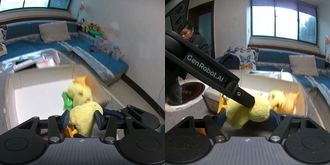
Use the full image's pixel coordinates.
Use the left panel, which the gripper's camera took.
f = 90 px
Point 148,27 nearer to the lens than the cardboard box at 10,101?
nope
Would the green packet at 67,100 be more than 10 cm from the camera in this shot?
yep
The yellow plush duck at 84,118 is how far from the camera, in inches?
about 5.2 in
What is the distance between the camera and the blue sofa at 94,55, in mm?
about 1483 mm
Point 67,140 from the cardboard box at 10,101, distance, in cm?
about 23.0 cm
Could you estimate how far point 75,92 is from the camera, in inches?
about 10.4 in
